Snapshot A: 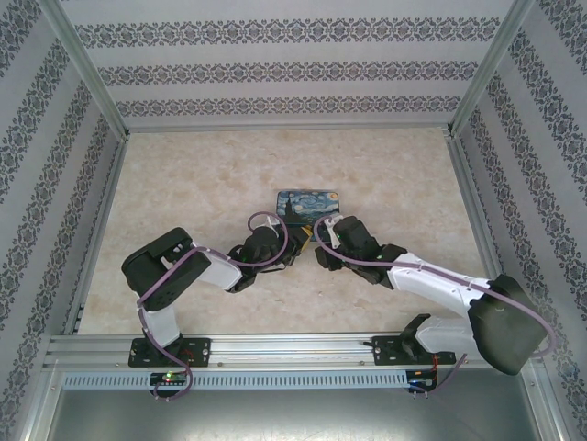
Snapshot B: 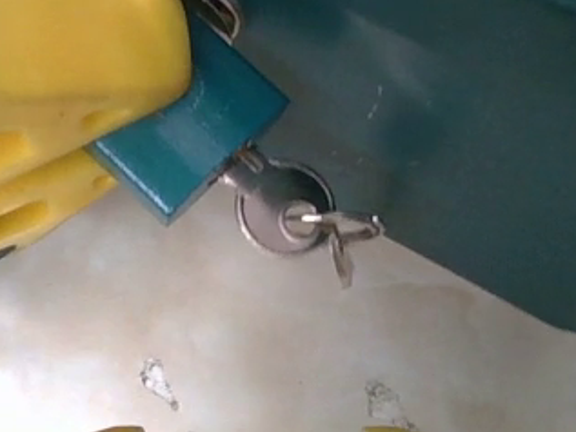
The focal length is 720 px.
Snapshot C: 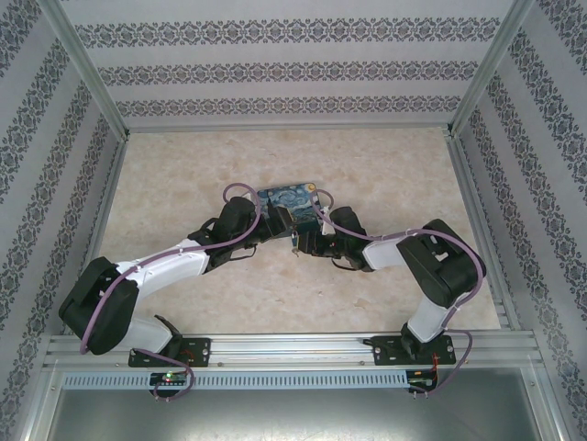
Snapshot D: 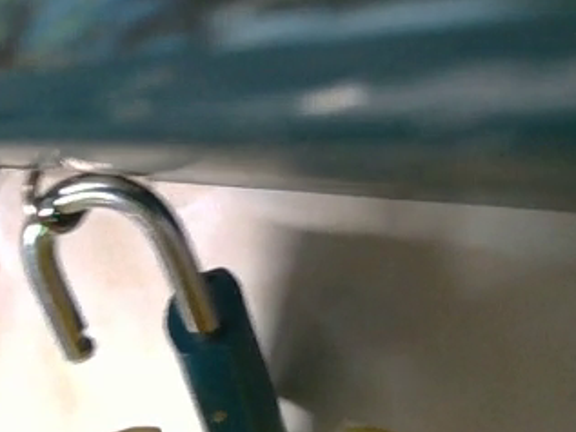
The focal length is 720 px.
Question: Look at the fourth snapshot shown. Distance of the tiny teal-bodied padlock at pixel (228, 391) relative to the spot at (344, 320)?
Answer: 2.5 cm

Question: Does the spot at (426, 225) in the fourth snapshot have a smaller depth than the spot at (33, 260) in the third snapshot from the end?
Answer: yes

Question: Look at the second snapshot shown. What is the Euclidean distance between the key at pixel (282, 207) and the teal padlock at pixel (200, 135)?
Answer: 1.4 cm

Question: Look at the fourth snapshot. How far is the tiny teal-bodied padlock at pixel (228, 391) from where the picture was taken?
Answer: 9.0 cm

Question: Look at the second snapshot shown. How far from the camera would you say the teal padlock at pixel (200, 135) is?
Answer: 9.1 cm

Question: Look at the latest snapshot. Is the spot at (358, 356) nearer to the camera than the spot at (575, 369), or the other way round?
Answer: the spot at (575, 369)

